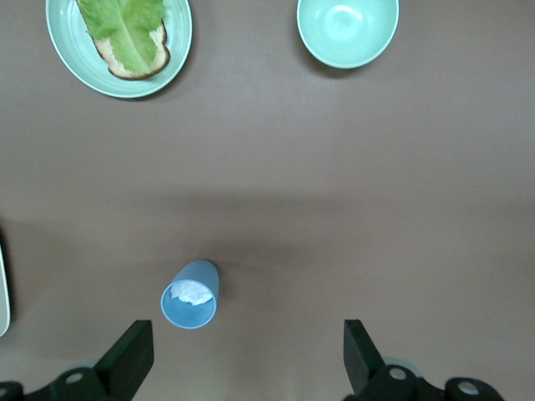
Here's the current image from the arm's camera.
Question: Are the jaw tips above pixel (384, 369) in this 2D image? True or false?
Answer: true

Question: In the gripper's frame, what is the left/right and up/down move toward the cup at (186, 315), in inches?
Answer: left by 4.6 in / down by 5.4 in

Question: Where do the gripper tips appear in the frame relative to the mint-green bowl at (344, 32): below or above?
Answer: below

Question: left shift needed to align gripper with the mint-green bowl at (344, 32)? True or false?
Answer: false

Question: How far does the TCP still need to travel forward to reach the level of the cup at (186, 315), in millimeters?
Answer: 319 mm

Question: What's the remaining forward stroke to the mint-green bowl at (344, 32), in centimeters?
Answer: 32.8 cm

